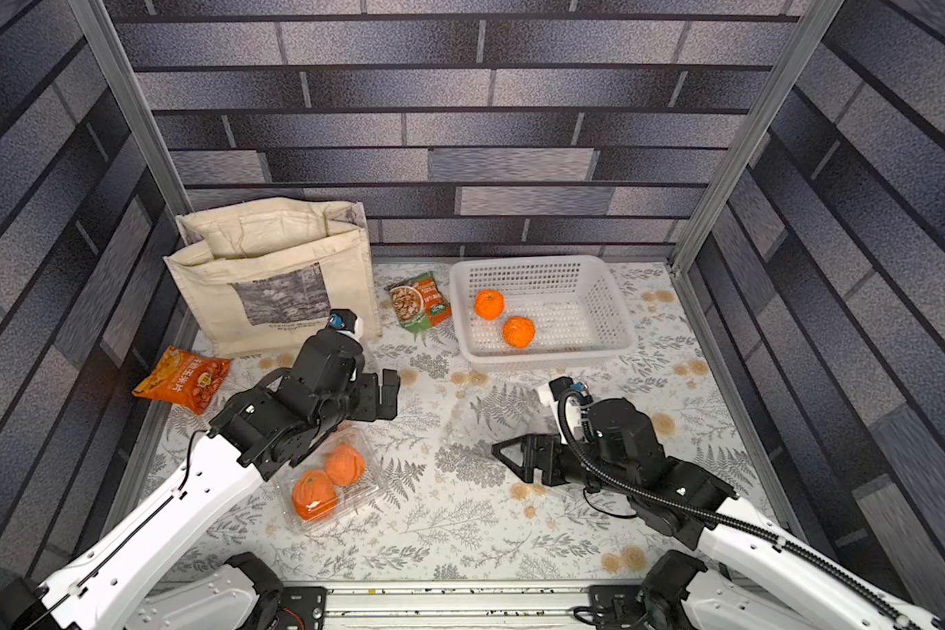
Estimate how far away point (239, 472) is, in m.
0.465
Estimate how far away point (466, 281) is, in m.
1.113
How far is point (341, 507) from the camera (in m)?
0.867
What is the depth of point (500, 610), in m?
0.772
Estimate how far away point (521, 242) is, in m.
1.244
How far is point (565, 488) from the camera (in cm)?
87.6
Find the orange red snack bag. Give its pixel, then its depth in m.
(187, 379), 0.970 m
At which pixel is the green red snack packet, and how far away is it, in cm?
(419, 305), 113.6 cm
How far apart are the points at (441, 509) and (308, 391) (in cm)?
44.4
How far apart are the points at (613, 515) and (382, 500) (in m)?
0.387
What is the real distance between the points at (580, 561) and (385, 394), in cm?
45.1
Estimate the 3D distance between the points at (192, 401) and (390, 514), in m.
0.436
